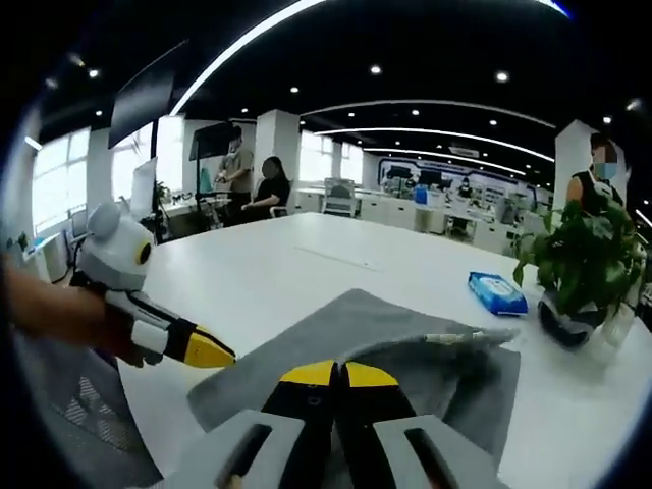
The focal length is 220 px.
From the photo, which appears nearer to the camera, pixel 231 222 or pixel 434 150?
pixel 231 222

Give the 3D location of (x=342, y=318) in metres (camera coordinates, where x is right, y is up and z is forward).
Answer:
(0.011, -0.094, 0.340)

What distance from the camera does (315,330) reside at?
305 millimetres

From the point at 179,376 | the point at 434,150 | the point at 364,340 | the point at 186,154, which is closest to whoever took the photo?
the point at 179,376

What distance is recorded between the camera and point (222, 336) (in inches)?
10.44

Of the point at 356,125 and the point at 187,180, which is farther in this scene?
the point at 356,125

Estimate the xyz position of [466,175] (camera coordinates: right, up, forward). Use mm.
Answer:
(3709, 2427, 4985)

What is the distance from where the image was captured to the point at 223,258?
1.772 feet

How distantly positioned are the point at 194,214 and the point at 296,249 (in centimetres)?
174.9

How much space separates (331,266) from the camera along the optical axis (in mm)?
545

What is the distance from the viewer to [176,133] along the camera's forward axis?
108.82 inches

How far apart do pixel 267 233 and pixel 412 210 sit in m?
2.144

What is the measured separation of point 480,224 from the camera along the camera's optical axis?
7.016 feet

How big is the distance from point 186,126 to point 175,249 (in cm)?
426.1

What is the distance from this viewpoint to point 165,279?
1.280 ft

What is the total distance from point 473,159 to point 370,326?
6618 millimetres

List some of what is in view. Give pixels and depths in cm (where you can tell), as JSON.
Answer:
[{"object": "potted plant", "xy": [581, 265]}, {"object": "towel", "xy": [408, 346], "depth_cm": 26.0}, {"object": "blue wipes pack", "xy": [497, 292], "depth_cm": 37.6}]

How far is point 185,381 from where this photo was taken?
0.178m
